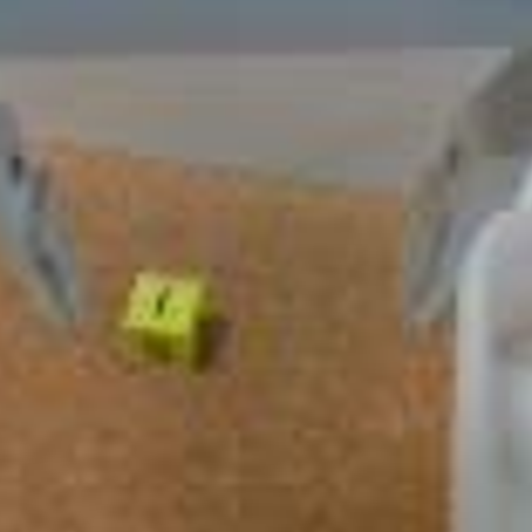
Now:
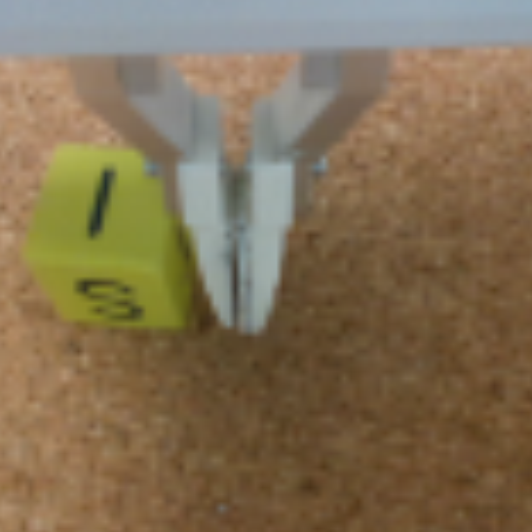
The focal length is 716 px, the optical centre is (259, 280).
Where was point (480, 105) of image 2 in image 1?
[351, 267]
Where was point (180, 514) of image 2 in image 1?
[184, 455]
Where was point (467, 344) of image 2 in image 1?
[329, 385]
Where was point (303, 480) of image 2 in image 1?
[244, 442]
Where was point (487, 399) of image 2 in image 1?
[335, 411]
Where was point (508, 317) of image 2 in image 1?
[350, 373]
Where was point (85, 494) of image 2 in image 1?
[138, 443]
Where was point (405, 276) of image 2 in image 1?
[303, 350]
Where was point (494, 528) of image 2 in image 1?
[330, 467]
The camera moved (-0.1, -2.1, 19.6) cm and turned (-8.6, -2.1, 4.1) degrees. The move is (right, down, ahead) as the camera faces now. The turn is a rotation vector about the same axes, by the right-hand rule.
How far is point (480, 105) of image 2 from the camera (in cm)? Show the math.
In image 1: (351, 267)
Lens distortion: small
With the camera's turn undone = (351, 267) rotated by (8.6, 2.1, -4.1) degrees = (374, 150)
Parallax in x = 374 - 480 = -106 px
Pixels from centre = 374 - 259 = 115 px
Depth = (focal length × move right - pixels from centre × move ahead) / parallax = (716 × (-0.1) - 115 × 19.6) / (-106) = (-71.6 - 2254) / (-106) = -2325.6 / (-106) = 21.9 cm
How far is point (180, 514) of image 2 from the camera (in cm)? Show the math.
In image 1: (184, 455)
Lens distortion: small
With the camera's turn undone = (184, 455) rotated by (8.6, 2.1, -4.1) degrees = (221, 348)
Parallax in y = 348 - 514 = -166 px
Pixels from centre = 348 - 280 = 68 px
Depth = (focal length × move down - pixels from centre × move ahead) / parallax = (716 × (-2.1) - 68 × 19.6) / (-166) = (-1503.6 - 1332.8) / (-166) = -2836.4 / (-166) = 17.1 cm
